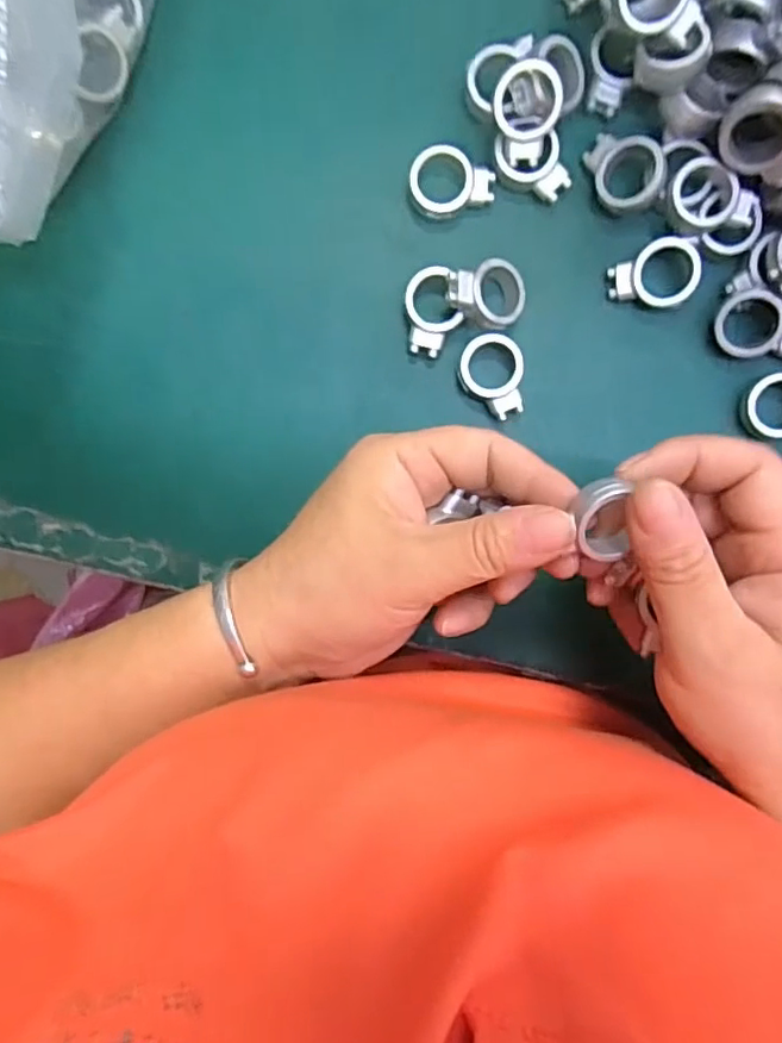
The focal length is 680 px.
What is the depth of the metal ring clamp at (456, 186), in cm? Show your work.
Endpoints: (407, 182), (496, 182)
Physical span ~ 3.6 cm
Span in pixels = 496 - 407 = 89 px
Depth = focal length * physical span / span in pixels = 680 * 3.6 / 89 = 27.5 cm
